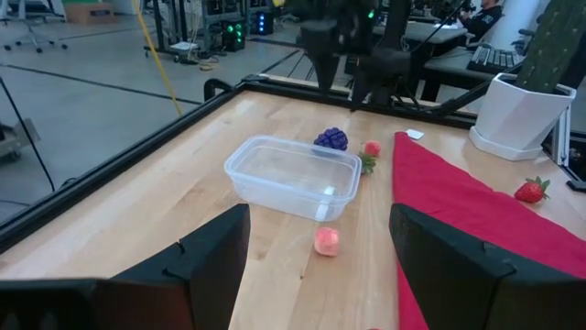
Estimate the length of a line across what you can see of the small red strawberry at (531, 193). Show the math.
Physical span ~ 3.6 cm
Opposite edges: (530, 203), (533, 180)
Apparent span = sqrt((533 - 530)**2 + (203 - 180)**2) = 23 px
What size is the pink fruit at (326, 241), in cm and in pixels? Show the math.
Physical span ~ 3.0 cm
Opposite edges: (326, 227), (326, 255)
Apparent span = 255 - 227 = 28 px
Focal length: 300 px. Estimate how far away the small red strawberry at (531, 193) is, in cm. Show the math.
Distance = focal length * physical span / apparent span = 300 * 3.6 / 23 = 47.0 cm
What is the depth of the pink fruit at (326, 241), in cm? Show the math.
Distance = focal length * physical span / apparent span = 300 * 3.0 / 28 = 32.1 cm
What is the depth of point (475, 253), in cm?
6.7
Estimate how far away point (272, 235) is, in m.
0.355
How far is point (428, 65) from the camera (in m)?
1.041
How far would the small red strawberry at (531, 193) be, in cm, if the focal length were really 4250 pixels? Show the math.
Distance = focal length * physical span / apparent span = 4250 * 3.6 / 23 = 665.2 cm
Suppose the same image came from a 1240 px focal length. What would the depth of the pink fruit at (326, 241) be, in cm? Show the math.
Distance = focal length * physical span / apparent span = 1240 * 3.0 / 28 = 132.9 cm
